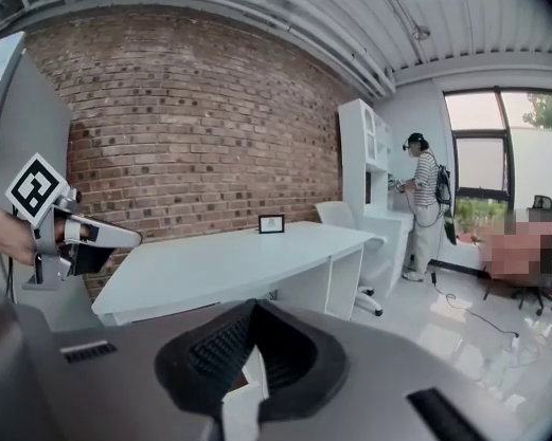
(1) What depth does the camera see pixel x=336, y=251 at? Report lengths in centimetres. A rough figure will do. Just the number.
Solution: 64
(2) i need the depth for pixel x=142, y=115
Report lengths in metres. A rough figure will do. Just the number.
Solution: 0.59
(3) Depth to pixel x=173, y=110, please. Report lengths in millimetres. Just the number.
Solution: 685
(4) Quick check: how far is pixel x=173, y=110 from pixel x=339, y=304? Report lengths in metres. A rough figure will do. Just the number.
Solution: 1.62
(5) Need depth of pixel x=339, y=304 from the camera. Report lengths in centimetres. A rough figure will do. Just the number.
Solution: 102
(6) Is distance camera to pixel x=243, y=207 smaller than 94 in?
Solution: yes
